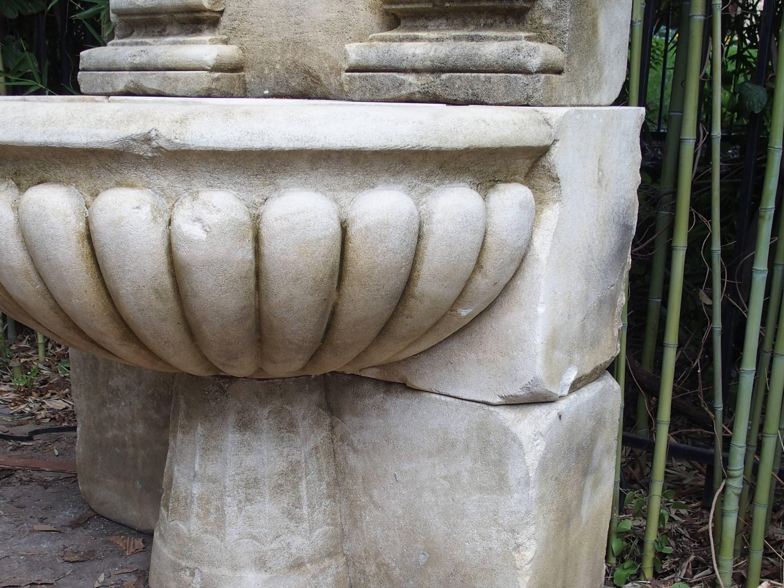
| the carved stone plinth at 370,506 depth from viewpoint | 2.32 m |
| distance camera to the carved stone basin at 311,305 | 1.91 m |
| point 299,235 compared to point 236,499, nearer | point 299,235 |
